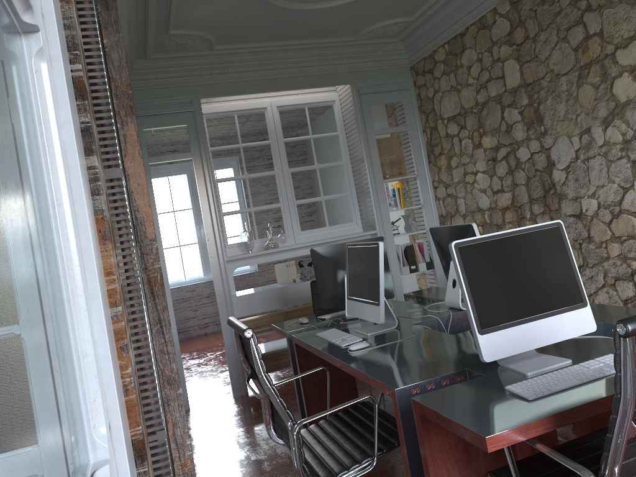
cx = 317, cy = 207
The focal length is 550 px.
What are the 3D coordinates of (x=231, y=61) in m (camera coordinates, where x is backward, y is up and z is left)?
(-4.96, 1.32, 0.78)

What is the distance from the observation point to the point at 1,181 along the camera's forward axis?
33cm

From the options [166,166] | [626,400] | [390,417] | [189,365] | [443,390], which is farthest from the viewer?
[166,166]

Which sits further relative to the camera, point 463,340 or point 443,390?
point 463,340

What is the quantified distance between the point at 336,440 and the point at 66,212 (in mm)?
2081

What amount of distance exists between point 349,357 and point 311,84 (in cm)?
334

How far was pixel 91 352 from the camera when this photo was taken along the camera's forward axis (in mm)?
514

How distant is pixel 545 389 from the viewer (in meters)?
1.67

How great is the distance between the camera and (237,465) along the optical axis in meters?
3.35

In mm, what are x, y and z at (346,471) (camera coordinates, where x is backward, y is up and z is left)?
(-2049, -983, -108)

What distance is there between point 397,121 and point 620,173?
2933 millimetres

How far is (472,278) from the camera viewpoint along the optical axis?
189 cm

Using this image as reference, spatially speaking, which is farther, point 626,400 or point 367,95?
point 367,95

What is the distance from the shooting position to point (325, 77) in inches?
210

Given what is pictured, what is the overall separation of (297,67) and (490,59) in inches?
69.5

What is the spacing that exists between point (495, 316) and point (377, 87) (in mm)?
3927

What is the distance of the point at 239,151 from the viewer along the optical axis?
537 cm

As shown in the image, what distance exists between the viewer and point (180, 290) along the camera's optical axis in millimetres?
8376

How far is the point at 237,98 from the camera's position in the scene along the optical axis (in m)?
5.42

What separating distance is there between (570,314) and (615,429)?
726 mm

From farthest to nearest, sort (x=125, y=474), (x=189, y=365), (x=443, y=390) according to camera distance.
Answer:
(x=189, y=365) > (x=443, y=390) > (x=125, y=474)

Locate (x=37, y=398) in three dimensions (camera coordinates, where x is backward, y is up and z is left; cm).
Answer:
(-33, -11, 17)
